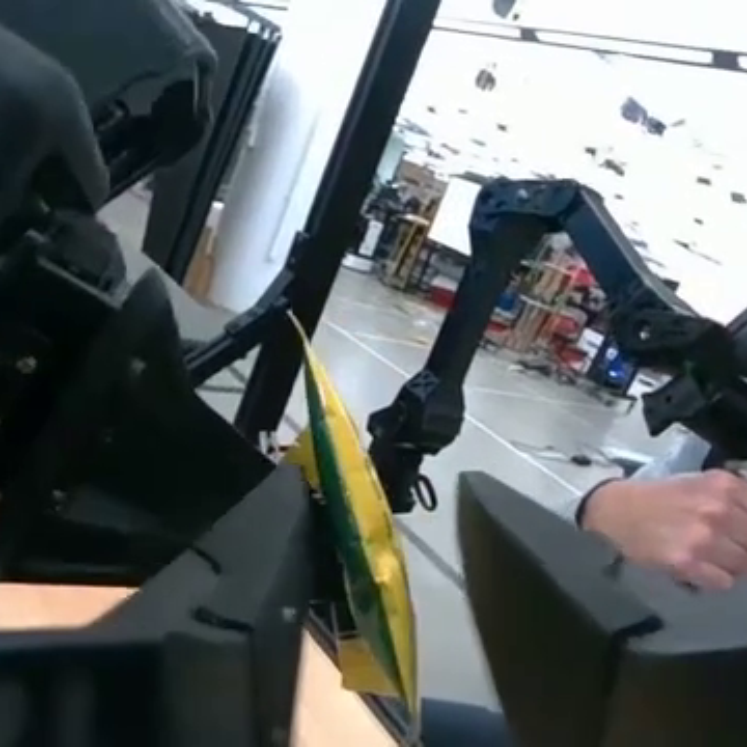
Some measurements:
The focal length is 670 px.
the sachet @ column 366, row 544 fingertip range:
1.6 centimeters
